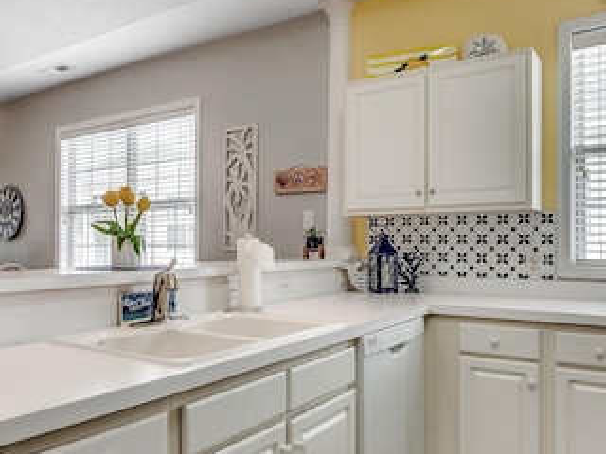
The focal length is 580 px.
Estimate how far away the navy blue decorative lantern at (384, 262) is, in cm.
316.0
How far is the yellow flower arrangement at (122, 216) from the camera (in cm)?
228.7
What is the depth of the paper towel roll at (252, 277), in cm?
240.6
